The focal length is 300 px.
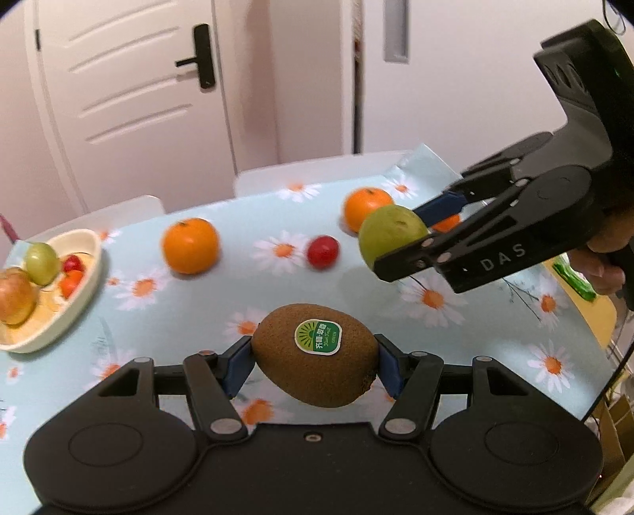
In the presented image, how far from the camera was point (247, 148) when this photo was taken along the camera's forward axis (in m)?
1.150

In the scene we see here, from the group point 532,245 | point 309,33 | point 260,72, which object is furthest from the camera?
point 260,72

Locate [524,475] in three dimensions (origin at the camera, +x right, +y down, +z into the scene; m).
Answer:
(0.041, 0.039, 0.036)

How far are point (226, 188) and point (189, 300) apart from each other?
1.110m

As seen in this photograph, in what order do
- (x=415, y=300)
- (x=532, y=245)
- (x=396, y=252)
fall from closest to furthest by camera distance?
(x=532, y=245)
(x=396, y=252)
(x=415, y=300)

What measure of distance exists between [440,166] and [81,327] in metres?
0.467

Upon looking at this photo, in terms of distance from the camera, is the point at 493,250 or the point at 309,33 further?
the point at 309,33

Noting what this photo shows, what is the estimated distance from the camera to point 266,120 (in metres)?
1.091

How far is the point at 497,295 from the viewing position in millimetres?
246

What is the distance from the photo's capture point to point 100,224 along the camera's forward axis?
33.6 centimetres

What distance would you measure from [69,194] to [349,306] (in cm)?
141.6

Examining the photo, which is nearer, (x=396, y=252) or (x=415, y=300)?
(x=396, y=252)

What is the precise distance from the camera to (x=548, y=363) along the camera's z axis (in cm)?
18.6

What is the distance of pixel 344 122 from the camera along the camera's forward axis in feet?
1.381

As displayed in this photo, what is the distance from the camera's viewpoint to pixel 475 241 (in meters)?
0.115

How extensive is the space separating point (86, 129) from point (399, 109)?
1.201 meters

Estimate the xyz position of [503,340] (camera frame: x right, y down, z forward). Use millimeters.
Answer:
(160, 56, 210)

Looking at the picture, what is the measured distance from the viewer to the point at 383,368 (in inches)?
4.72

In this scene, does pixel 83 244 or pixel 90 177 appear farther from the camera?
pixel 90 177

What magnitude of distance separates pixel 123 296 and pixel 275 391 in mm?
194

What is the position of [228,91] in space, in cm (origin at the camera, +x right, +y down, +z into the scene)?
(-33.1, -71.2, 95.9)

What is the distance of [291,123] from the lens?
0.800 meters

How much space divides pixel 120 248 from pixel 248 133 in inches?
37.70
